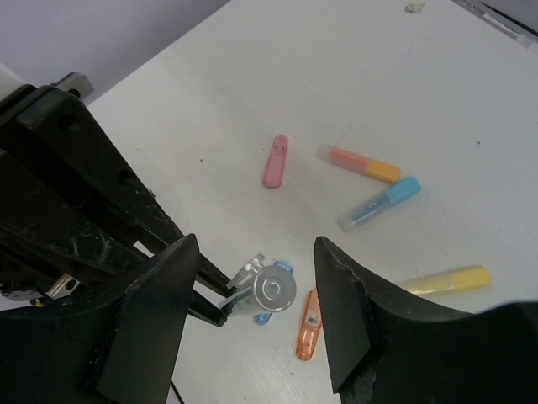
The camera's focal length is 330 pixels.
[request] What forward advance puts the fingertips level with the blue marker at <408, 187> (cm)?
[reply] 21.8
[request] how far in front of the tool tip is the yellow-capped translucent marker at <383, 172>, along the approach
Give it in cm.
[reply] 24.3
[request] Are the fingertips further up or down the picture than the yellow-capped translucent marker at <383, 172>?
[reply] Down
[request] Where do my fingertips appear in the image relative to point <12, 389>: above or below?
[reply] Above
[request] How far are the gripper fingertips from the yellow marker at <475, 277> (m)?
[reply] 0.357
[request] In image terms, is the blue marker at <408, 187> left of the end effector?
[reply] Nope
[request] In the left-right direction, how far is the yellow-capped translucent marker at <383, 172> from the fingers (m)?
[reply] 0.162 to the right
